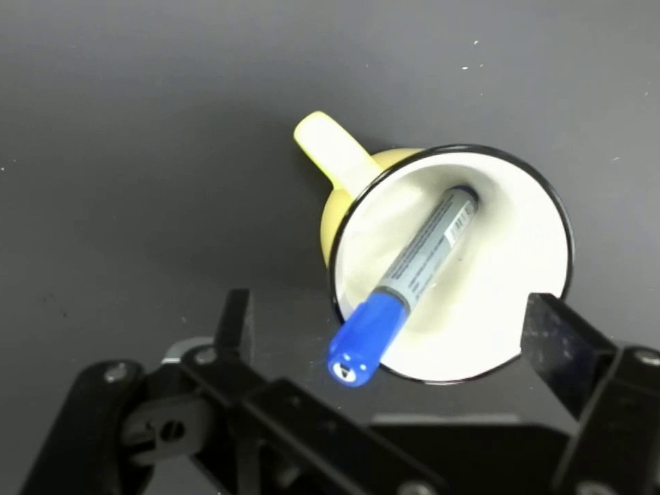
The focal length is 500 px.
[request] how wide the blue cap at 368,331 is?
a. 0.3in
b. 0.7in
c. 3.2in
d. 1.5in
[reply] b.
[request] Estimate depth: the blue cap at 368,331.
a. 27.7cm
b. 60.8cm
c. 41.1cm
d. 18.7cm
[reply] d.
